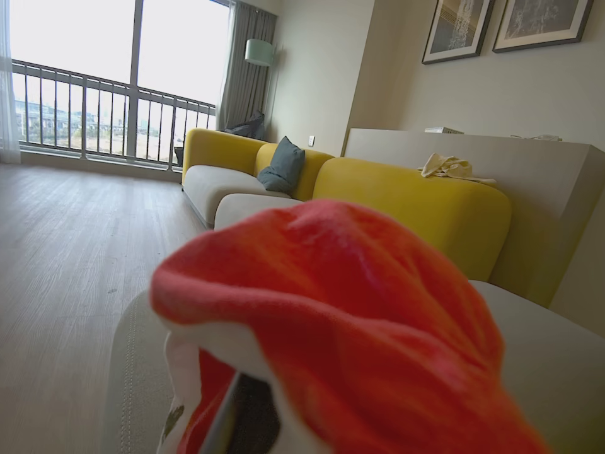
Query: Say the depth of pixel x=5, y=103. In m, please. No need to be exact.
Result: 2.6 metres
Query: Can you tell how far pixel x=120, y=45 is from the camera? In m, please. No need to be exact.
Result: 3.0 metres
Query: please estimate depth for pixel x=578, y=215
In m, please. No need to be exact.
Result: 1.0 metres
